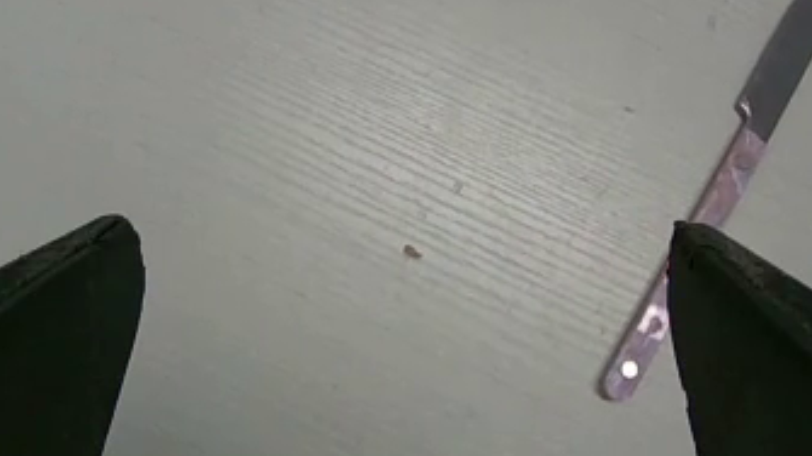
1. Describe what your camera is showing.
A knife with a pinkish patterned handle lies on a pale grey wood-grained surface with a few small specks on it, between two dark gripper fingers.
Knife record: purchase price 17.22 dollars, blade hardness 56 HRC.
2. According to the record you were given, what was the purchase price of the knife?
The purchase price of the knife was 17.22 dollars.
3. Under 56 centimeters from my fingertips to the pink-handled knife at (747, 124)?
yes
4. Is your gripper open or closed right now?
It is open.
